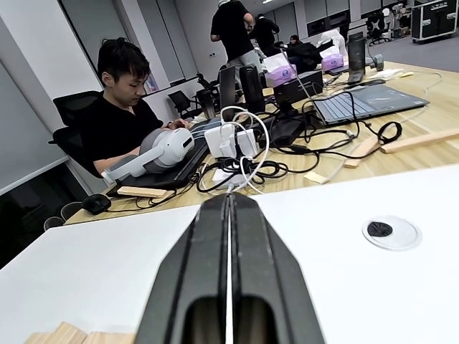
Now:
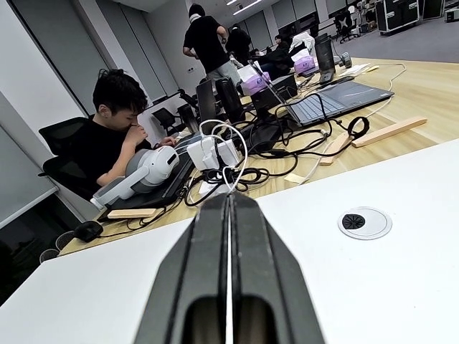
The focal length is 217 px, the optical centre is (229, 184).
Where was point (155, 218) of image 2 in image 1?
[165, 199]
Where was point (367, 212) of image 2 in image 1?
[395, 222]
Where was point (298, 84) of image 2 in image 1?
[325, 81]
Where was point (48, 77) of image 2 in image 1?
[70, 45]
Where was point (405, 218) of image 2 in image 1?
[437, 234]
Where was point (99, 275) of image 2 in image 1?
[104, 249]
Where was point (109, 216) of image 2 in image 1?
[118, 191]
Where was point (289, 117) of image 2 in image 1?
[313, 113]
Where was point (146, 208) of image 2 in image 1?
[156, 188]
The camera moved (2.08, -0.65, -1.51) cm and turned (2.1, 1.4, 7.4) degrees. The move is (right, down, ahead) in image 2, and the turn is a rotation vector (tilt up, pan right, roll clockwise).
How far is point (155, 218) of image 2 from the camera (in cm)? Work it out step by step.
Same point in image 1: (165, 199)
Lens distortion: small
With the camera's turn undone = (165, 199) rotated by (-2.1, -1.4, -7.4) degrees = (162, 216)
Parallax in x = 162 − 155 = 7 px, too small to triangulate
Estimated depth ≈ 53.2 cm
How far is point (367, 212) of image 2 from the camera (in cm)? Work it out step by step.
Same point in image 1: (395, 222)
Lens distortion: small
With the camera's turn undone = (395, 222) rotated by (-2.1, -1.4, -7.4) degrees = (392, 208)
Parallax in x = 392 − 367 = 25 px
Pixels from centre = 392 − 229 = 163 px
Depth = (focal length × move right − pixels from centre × move ahead) / parallax = (217 × 2.08 − 163 × (-1.51)) / 25 = (451.36 − (-246.13)) / 25 = 697.49 / 25 = 27.9 cm
